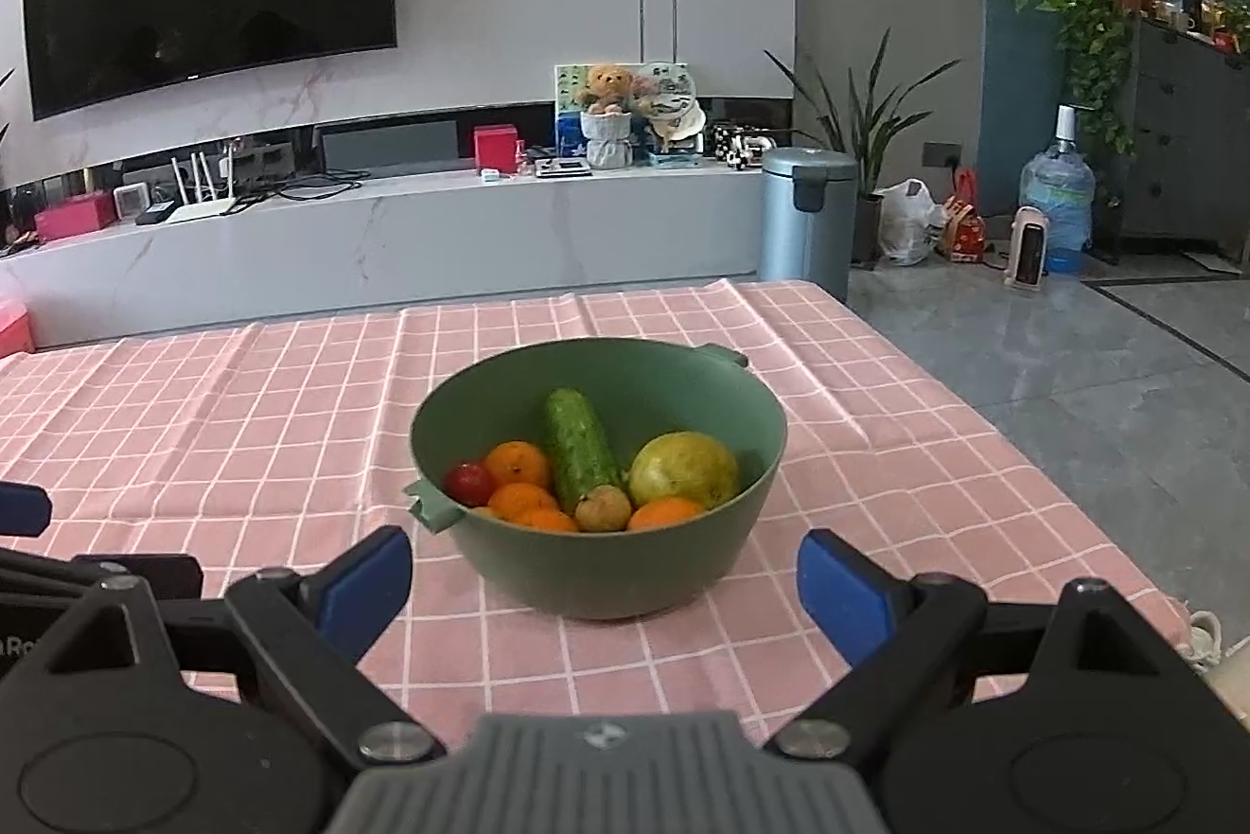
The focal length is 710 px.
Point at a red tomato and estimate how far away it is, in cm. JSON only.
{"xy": [467, 480], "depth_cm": 37.5}
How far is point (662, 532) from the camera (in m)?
0.280
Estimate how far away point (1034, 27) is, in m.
2.028
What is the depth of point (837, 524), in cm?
39.8
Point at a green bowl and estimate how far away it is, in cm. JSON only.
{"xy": [646, 390], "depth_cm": 44.6}
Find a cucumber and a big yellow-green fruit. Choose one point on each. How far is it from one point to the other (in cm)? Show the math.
Cucumber: pixel (583, 463), depth ≈ 38.4 cm
Big yellow-green fruit: pixel (683, 463), depth ≈ 35.8 cm
Difference in the image plane ≈ 5.2 cm
Depth difference = 38.4 - 35.8 = 2.6 cm
Straight-line distance = √(difference in the image plane² + depth difference²) = √(5.2² + 2.6²) = 5.8 cm
